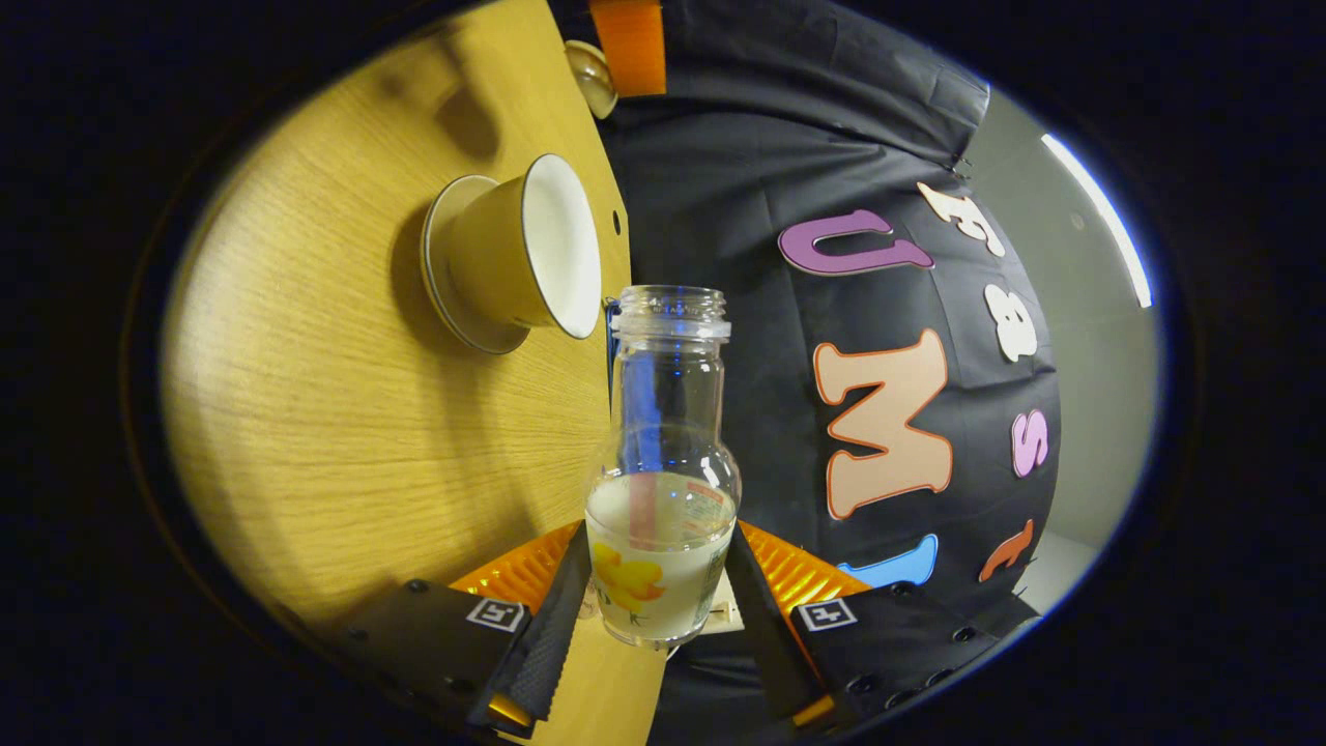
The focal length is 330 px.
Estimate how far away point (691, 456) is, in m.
0.092
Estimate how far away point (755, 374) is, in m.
0.554
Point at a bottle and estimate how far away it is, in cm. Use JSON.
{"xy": [665, 480], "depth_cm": 9.0}
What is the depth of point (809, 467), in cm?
51.1
